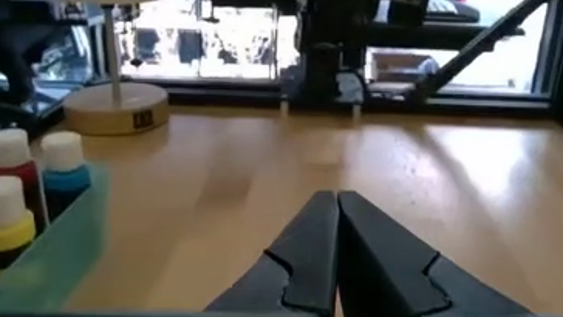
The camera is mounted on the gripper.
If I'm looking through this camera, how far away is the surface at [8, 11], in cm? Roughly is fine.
Somewhere near 198 cm.
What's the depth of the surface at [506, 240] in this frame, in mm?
Approximately 443 mm.
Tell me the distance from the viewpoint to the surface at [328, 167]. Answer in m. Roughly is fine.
About 0.58 m from the camera.
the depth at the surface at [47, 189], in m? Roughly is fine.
Depth: 0.37 m.
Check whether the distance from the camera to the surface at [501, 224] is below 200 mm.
no
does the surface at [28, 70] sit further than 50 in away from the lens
yes
